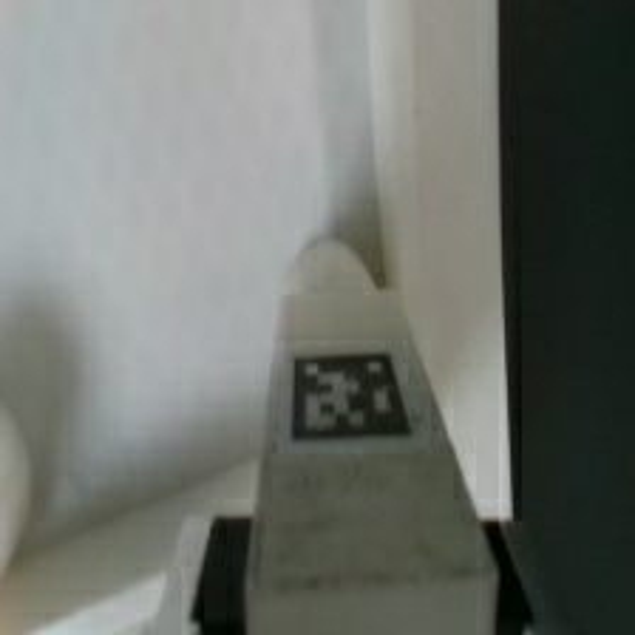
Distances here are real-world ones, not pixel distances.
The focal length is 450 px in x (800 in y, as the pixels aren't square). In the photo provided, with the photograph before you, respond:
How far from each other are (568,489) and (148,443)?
14.8 cm

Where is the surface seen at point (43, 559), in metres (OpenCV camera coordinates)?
(-0.089, 0.045, 0.144)

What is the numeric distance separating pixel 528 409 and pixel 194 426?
0.115 metres

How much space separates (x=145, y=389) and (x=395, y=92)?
0.298ft

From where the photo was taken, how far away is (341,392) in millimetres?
79

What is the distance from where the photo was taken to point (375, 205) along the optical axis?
0.138m

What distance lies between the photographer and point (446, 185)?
0.375 ft

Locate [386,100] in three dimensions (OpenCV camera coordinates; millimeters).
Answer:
(18, -33, 124)

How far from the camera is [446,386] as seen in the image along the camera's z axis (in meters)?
0.124

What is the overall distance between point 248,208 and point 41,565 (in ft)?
0.303

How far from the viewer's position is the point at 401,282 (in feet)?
0.386

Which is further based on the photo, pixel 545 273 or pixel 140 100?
pixel 545 273

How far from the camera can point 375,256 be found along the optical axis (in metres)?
0.141

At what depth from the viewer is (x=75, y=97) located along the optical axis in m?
0.125

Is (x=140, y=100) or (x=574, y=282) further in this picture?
(x=574, y=282)

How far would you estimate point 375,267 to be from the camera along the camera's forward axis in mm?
141
